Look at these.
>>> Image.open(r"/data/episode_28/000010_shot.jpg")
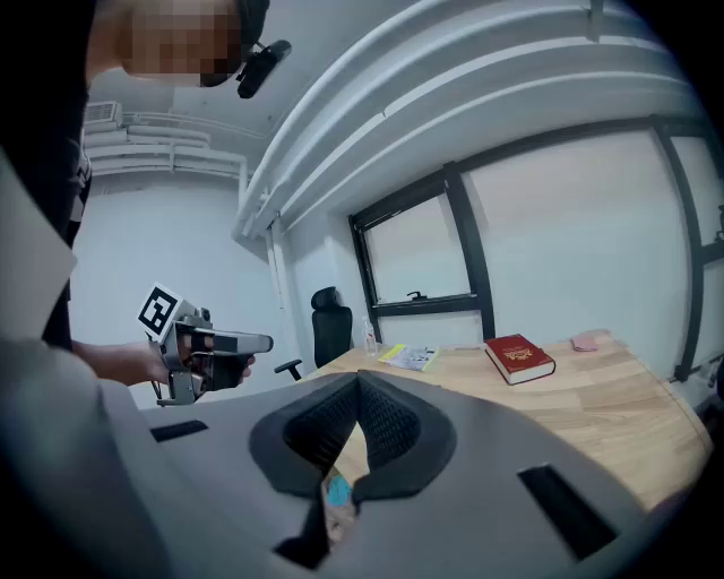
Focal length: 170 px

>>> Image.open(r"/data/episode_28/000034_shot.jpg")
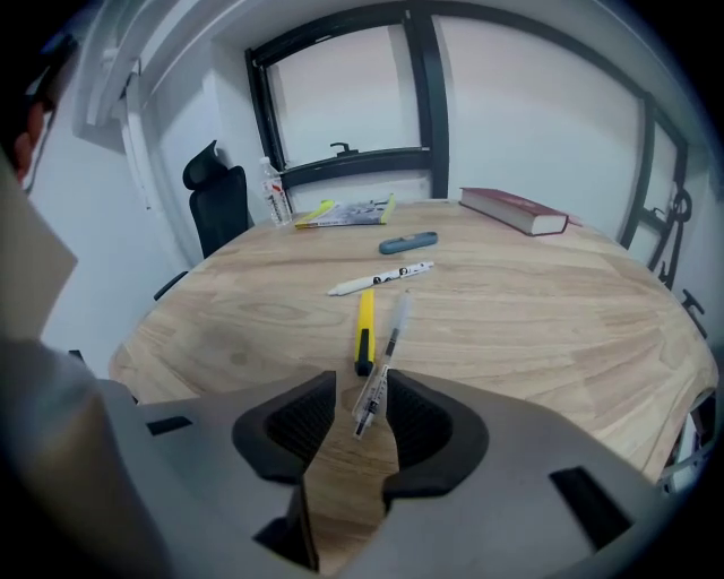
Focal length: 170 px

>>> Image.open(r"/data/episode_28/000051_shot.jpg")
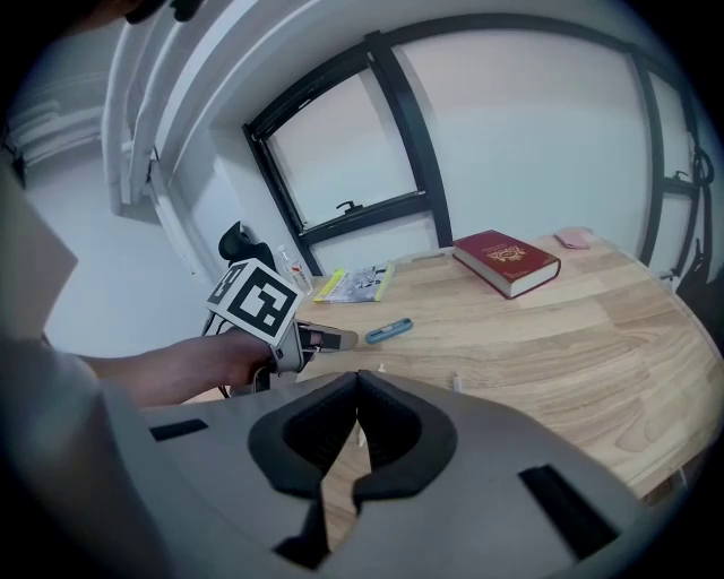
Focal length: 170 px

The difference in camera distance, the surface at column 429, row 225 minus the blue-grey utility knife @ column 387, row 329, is 0.53 metres.
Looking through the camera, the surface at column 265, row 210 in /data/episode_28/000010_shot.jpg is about 1.34 metres away.
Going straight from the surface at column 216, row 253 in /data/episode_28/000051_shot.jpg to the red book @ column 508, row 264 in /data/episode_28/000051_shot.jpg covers 1.71 metres.
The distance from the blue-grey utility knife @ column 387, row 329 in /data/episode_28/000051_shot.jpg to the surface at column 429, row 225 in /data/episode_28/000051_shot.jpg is 0.76 metres.
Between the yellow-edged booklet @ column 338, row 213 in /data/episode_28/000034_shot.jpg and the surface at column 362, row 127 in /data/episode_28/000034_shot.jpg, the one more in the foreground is the yellow-edged booklet @ column 338, row 213 in /data/episode_28/000034_shot.jpg.
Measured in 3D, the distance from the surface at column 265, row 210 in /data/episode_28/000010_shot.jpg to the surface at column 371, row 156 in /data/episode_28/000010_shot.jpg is 1.01 metres.
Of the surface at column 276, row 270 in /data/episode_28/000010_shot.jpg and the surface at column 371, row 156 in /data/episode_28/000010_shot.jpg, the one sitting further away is the surface at column 276, row 270 in /data/episode_28/000010_shot.jpg.
